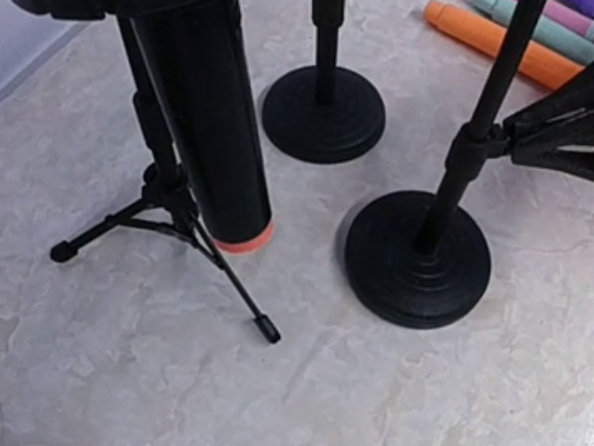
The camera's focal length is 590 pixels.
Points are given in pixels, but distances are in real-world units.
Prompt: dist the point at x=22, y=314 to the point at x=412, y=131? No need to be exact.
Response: 36 centimetres

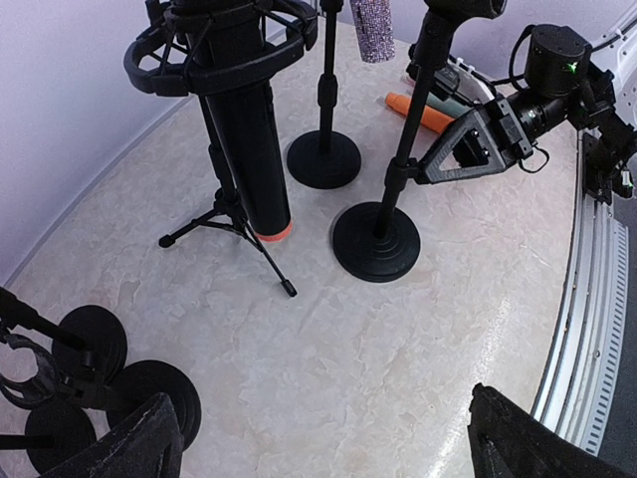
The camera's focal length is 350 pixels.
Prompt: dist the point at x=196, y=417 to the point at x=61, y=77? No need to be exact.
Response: 48 centimetres

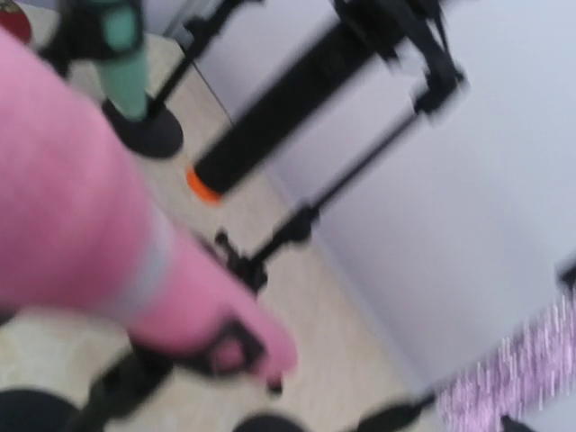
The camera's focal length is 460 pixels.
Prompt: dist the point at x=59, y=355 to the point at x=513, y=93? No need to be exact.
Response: 58 centimetres

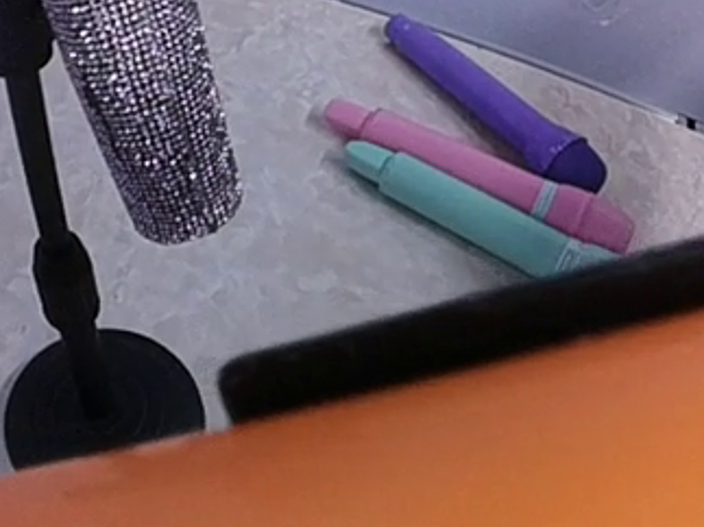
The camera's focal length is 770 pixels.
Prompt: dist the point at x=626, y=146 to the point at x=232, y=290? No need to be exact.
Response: 36 centimetres

